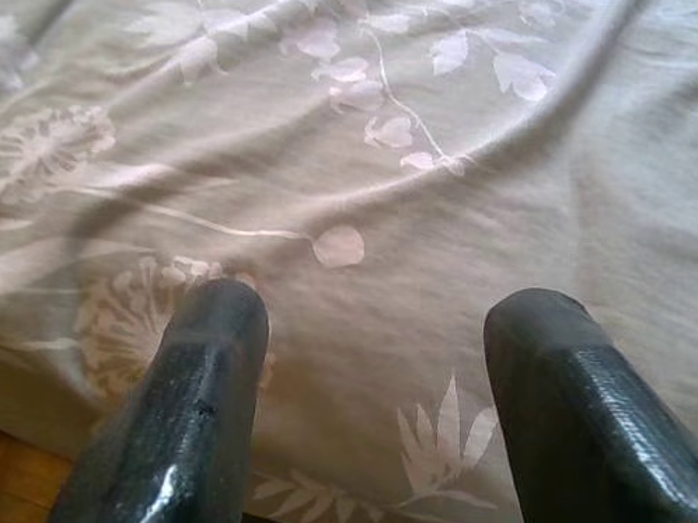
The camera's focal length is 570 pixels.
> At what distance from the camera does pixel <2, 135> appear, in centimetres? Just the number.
25.8
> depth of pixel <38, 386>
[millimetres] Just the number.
251
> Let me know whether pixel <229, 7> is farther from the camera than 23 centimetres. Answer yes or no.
Yes.
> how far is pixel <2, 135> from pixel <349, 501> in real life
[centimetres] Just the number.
24.1
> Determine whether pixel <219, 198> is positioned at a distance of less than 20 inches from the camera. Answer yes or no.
Yes.
